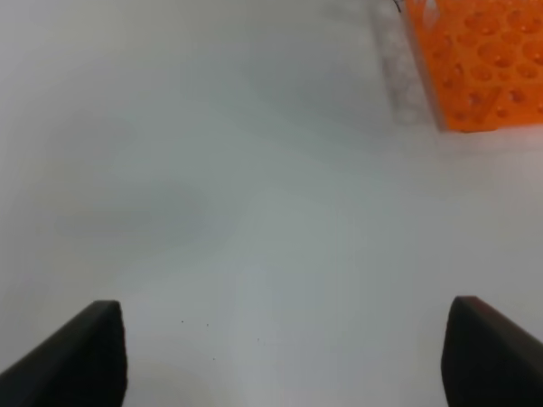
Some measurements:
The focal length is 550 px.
### Tell me the distance from the viewpoint to the rack at <483, 58>.
A: 15 centimetres
B: 26 centimetres
C: 9 centimetres
D: 45 centimetres
D

### Estimate the distance from the camera to point <367, 78>.
A: 49 centimetres
B: 30 centimetres
A

### I need to know which of point <145, 148> and point <397, 9> is farther from the camera.
A: point <145, 148>
B: point <397, 9>
B

